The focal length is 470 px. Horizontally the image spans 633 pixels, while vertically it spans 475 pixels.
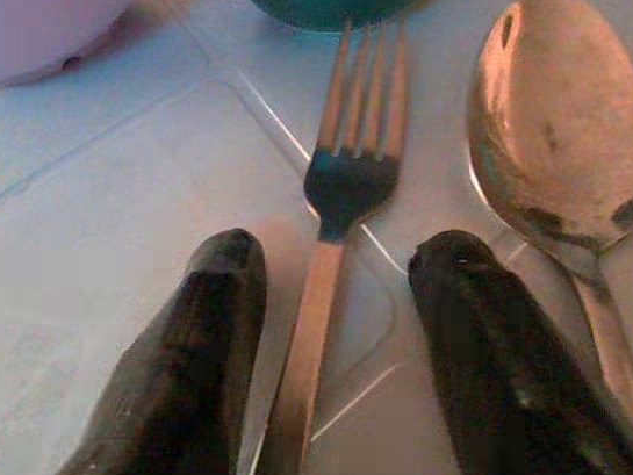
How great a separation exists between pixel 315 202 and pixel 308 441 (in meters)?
0.050

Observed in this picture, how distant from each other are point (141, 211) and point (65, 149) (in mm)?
38

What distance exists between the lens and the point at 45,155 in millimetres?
136

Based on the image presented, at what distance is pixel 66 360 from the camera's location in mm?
103

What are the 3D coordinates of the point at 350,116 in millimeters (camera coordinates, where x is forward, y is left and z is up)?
(122, -9, 32)

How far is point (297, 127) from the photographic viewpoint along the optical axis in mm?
128

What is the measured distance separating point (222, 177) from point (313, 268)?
36mm

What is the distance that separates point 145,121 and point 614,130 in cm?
12.4

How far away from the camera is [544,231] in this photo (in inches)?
4.05

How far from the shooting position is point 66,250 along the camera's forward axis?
11.8cm

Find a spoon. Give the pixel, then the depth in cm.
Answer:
(556, 115), 11.0 cm

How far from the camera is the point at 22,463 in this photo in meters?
0.093

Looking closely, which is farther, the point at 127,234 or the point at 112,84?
the point at 112,84

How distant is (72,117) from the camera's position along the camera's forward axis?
0.466 ft

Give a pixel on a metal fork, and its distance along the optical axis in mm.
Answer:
(338, 179), 110 mm

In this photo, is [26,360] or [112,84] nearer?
[26,360]

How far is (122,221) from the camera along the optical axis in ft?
0.396

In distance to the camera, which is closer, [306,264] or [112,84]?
[306,264]

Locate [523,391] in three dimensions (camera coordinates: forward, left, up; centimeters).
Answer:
(6.0, -2.6, -1.9)
